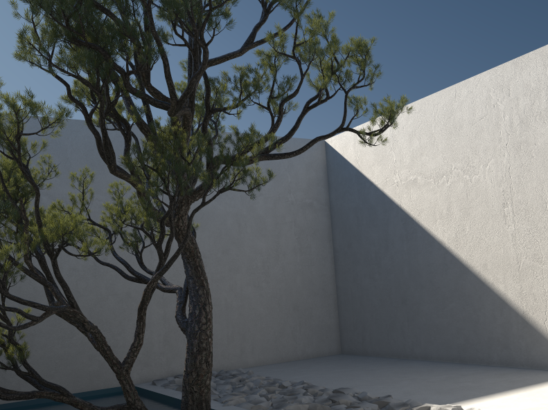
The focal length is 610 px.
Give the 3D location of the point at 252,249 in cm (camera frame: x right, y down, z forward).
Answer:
(-25, 52, 721)

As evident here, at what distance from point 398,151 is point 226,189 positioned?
4111mm

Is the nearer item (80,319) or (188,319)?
(80,319)

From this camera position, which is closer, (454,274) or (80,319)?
(80,319)

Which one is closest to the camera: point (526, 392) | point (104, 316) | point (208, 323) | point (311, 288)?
point (208, 323)

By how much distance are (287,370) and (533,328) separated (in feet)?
8.27

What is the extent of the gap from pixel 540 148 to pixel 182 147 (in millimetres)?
3293

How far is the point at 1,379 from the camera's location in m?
5.66

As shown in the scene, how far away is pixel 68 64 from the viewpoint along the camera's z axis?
2.66 metres

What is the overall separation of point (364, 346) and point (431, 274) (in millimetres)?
1447

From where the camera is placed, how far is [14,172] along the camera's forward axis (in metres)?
3.74

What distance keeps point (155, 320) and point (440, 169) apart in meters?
3.37

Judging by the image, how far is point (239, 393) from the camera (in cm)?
503

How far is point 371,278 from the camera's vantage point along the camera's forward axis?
7129mm

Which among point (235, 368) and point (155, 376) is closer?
point (155, 376)

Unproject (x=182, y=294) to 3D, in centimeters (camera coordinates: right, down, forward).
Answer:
(-56, 55, 374)

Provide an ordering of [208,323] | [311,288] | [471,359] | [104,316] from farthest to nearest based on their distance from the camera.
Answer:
[311,288] > [104,316] > [471,359] > [208,323]

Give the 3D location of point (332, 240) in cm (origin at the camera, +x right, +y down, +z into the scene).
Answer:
(75, 45, 781)

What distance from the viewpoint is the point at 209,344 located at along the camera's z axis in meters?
3.53

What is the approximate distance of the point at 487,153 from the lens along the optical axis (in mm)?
5725

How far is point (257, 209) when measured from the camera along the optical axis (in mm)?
7333

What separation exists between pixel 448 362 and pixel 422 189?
181 cm

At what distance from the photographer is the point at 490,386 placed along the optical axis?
454 centimetres
